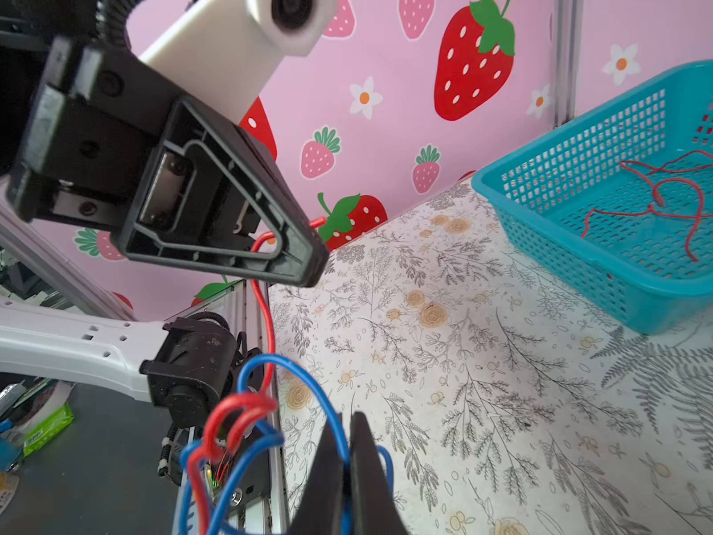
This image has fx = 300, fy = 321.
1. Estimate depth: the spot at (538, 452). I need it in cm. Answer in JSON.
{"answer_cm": 27}
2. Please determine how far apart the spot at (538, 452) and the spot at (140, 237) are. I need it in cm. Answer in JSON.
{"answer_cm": 33}
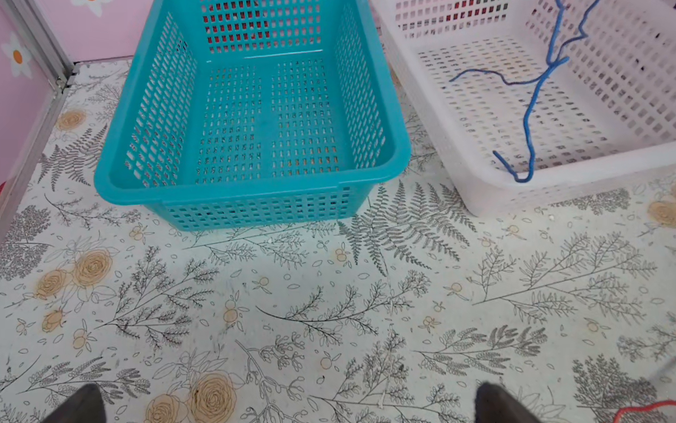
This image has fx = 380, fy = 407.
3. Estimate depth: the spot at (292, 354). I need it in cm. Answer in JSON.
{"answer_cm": 33}
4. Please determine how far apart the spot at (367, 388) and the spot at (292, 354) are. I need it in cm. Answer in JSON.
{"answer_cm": 7}
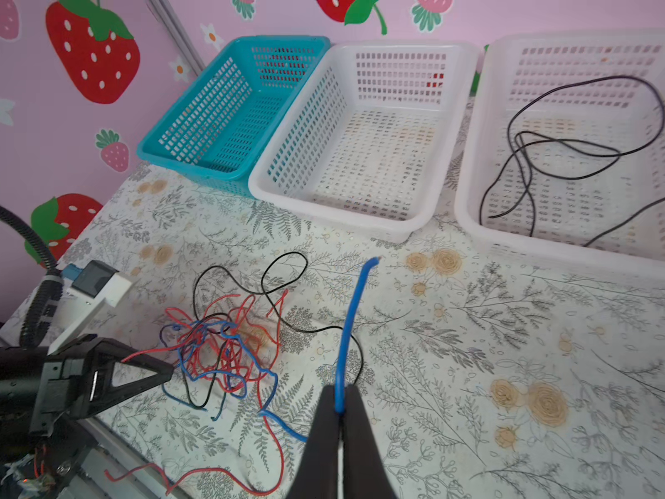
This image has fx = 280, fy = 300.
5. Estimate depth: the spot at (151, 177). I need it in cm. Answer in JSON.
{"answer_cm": 65}
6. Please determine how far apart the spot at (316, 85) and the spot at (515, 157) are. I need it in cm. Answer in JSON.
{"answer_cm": 35}
